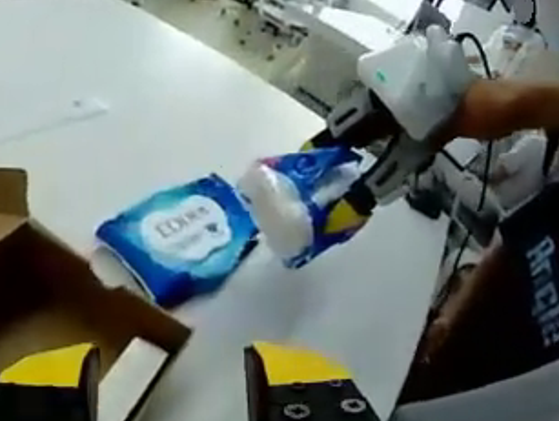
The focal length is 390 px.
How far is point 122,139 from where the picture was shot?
503 mm

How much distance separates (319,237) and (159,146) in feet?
0.992

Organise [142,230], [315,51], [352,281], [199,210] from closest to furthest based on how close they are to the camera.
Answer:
[142,230] → [199,210] → [352,281] → [315,51]

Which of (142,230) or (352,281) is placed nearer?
(142,230)

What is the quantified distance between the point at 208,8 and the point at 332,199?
4482mm

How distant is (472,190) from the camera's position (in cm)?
169.5

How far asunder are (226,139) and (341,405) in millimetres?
568

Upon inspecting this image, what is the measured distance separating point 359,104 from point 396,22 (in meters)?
4.651

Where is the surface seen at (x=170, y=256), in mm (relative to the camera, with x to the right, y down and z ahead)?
(-103, 44, 358)

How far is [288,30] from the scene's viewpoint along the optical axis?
3.501 meters

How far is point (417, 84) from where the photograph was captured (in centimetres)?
25.6

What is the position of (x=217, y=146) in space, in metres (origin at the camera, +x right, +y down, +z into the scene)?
(-0.096, -0.099, 0.590)

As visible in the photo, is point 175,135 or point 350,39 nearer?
point 175,135

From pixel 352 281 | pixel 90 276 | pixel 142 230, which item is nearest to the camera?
pixel 90 276

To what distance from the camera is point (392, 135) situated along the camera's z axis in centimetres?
35.6

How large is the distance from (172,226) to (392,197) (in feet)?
0.721

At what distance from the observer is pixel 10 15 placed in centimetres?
63.6

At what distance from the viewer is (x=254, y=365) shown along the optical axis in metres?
0.106

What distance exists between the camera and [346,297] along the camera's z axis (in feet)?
1.582

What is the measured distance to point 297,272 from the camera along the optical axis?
0.474m

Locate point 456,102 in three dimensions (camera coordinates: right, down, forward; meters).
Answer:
(0.136, -0.074, 0.260)

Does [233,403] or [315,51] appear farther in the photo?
[315,51]

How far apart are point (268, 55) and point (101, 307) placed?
3.559m
